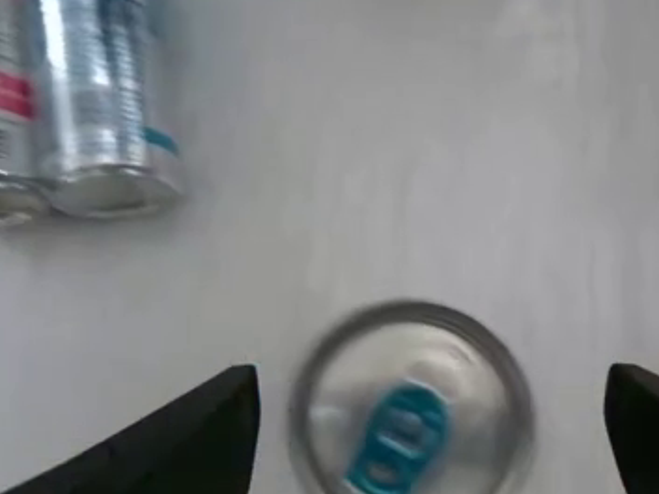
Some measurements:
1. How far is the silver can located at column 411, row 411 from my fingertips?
Approximately 1.6 cm.
